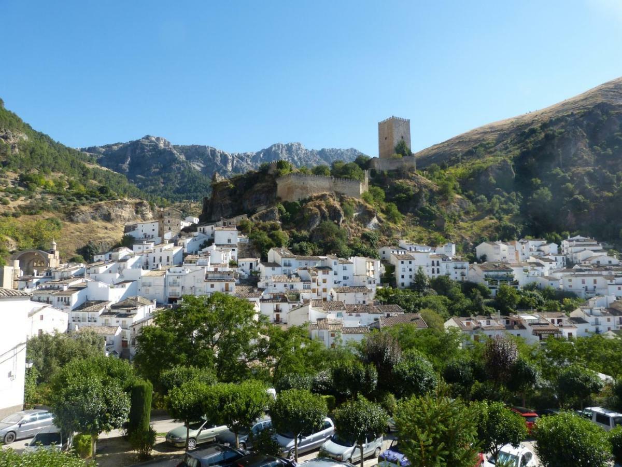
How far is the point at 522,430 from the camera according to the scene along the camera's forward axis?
40.8 ft

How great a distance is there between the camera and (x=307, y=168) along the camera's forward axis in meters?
76.8

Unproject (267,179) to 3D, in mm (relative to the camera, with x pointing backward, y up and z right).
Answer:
(-73000, 8861, -7165)

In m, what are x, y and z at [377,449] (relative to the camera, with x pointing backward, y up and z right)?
(-14.55, -7.02, 2.16)

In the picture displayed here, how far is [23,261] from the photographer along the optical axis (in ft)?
209

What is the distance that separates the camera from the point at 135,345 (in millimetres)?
32531

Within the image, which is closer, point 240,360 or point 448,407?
point 448,407

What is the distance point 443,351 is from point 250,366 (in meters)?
11.6

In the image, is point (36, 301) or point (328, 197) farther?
point (328, 197)

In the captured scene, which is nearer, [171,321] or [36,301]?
[171,321]

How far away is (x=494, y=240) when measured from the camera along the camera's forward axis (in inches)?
2859

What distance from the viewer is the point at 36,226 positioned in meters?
74.2

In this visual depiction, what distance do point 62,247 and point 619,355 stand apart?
76.3 m

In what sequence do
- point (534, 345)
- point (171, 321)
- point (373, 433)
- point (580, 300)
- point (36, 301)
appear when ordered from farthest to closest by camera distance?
1. point (580, 300)
2. point (36, 301)
3. point (534, 345)
4. point (171, 321)
5. point (373, 433)

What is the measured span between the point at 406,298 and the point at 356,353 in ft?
75.1

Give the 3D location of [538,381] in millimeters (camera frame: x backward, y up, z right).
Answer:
(-19594, -6475, 9979)

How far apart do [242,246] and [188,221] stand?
24.5m

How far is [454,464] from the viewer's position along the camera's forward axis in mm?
10266

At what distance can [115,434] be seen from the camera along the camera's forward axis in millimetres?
16828

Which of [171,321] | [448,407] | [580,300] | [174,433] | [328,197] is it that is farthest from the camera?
[328,197]

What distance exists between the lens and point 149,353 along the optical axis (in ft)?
65.9

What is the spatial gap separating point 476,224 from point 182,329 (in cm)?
6656

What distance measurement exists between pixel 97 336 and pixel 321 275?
2350 cm
